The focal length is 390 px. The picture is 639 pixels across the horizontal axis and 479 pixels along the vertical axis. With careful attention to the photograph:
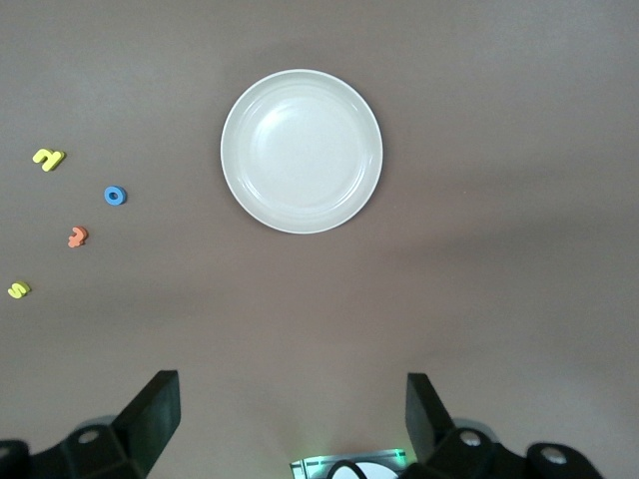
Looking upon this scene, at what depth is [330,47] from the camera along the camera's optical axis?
1.494 ft

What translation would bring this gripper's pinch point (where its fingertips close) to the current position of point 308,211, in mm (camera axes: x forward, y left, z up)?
(347, 8, 99)

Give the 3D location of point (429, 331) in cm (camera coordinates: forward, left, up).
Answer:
(57.5, -16.1, -13.5)

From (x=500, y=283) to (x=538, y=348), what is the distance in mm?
131

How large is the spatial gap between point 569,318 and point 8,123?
0.81 metres

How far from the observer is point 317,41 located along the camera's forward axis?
45.4cm

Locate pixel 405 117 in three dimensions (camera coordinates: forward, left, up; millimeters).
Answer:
(479, -104, 154)

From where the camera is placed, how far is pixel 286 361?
1.950 ft

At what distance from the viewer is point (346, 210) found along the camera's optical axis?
19.73 inches

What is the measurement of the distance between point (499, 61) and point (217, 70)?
0.34 m

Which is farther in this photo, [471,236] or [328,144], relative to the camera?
[471,236]

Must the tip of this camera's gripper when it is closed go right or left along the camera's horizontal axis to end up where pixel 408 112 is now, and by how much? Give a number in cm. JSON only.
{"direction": "right", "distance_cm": 11.8}

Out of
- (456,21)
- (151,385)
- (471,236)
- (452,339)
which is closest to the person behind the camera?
(151,385)

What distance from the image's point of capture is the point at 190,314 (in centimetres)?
57.0

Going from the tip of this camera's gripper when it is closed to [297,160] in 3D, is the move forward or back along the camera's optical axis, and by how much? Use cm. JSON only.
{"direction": "forward", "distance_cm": 32.9}

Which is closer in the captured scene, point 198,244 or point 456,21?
point 456,21

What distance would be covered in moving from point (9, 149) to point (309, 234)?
0.40 m

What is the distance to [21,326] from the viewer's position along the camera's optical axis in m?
0.58

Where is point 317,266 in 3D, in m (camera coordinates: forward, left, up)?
(0.544, 0.007, -0.036)

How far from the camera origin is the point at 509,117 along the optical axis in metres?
0.48

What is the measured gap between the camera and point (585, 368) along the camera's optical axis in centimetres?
59.4

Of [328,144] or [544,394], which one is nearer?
[328,144]

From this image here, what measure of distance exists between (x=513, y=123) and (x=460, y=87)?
82 millimetres

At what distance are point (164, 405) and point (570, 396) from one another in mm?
684

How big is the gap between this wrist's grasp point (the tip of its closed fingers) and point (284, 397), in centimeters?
49.3

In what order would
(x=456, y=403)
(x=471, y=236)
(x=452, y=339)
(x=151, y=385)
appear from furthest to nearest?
(x=456, y=403), (x=452, y=339), (x=471, y=236), (x=151, y=385)

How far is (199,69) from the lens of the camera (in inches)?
18.27
